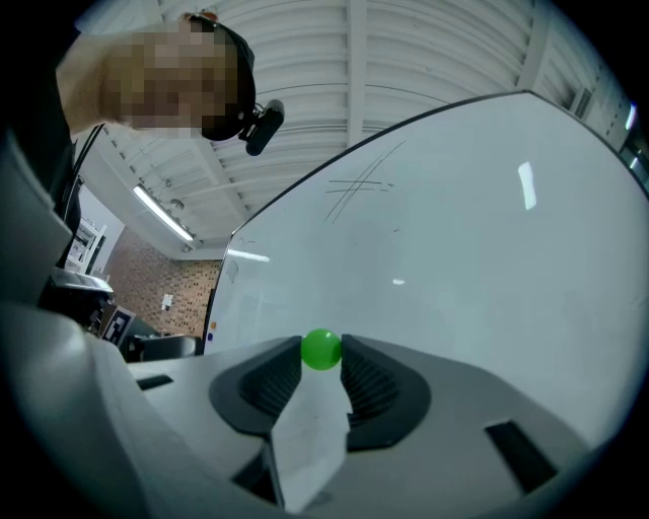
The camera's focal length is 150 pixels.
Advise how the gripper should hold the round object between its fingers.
Close both fingers evenly around its middle with gentle, steady pressure so that it doesn't slip or roll out.
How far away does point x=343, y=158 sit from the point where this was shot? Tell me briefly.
13.8 inches from the camera.
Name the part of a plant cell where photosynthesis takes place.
The chloroplast
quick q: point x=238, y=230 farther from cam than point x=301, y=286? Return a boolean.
True
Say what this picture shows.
A fisheye view shows a gripper with black ribbed fingers around a bright green ball in front of a whiteboard, with a person in a dark cap at the upper left of a room with a white ceiling.
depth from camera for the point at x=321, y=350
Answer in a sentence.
It's 4.0 inches away.
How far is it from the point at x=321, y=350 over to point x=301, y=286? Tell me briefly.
Straight line: 6.3 inches.
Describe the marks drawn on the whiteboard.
There are a few thin dark lines that cross one another, with a few tiny marks nearby.
